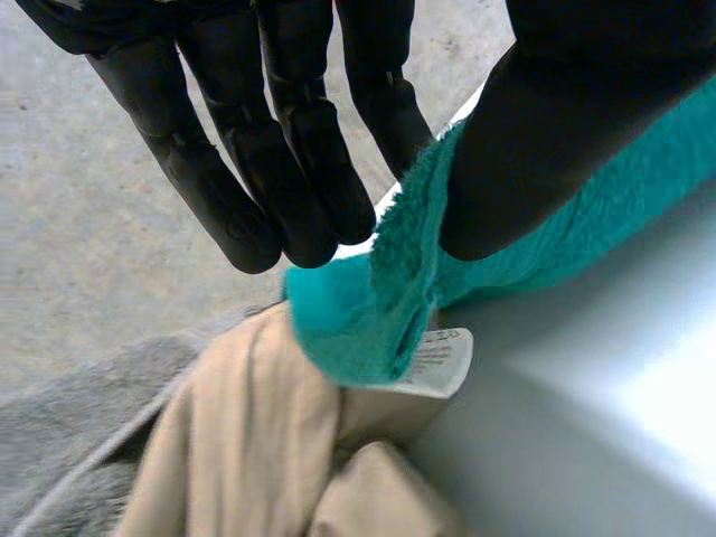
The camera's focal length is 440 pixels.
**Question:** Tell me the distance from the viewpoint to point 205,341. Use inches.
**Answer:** 8.3 inches.

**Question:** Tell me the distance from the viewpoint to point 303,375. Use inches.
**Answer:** 7.4 inches.

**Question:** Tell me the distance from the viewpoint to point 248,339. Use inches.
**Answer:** 7.3 inches.

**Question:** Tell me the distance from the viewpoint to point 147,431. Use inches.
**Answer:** 6.7 inches.

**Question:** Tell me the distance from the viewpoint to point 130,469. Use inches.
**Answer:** 6.2 inches.

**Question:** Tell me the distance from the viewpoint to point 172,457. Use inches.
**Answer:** 6.2 inches.

